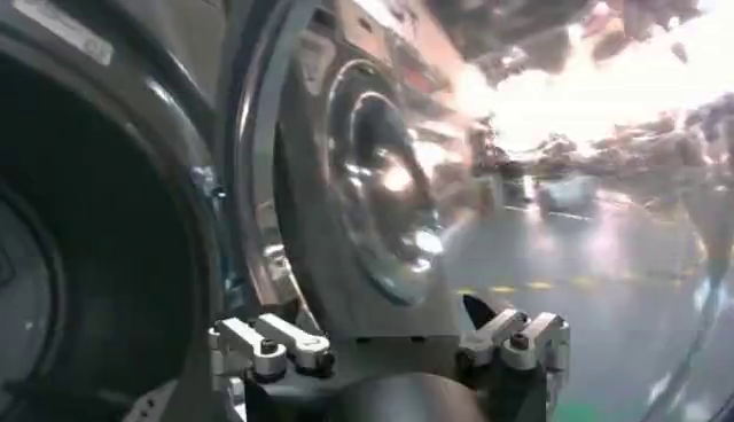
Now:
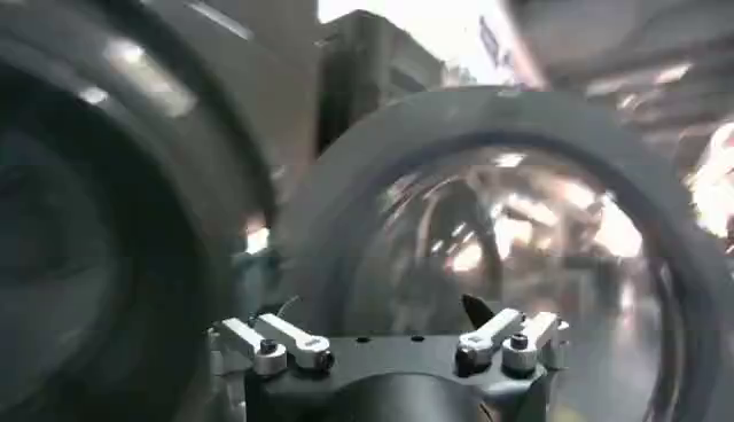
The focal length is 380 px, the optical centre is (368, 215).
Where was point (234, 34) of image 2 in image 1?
out of view
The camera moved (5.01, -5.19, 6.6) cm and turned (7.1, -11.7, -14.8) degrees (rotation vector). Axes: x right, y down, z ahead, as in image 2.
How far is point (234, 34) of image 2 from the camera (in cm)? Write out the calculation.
Same point in image 1: out of view, so can't triangulate
Depth by eye ≈ 41.3 cm
